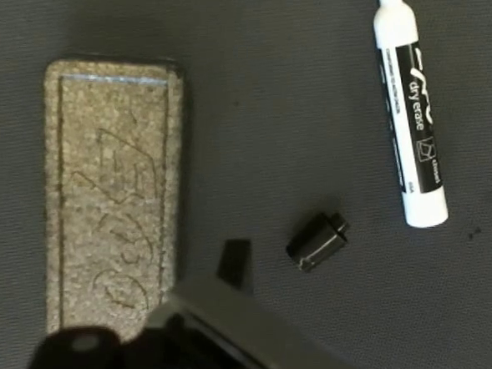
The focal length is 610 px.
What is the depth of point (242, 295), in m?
0.123
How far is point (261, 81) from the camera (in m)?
0.262
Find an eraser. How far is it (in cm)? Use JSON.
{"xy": [116, 189], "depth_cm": 24.1}
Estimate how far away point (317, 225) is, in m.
0.272
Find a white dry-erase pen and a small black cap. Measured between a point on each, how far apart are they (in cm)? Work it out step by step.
White dry-erase pen: at (408, 96), depth ~ 26.1 cm
Small black cap: at (318, 240), depth ~ 26.9 cm
Difference across the image ~ 7.3 cm
Depth difference = 26.9 - 26.1 = 0.8 cm
Straight-line distance = sqrt(difference across the image**2 + depth difference**2) = sqrt(7.3**2 + 0.8**2) = 7.3 cm
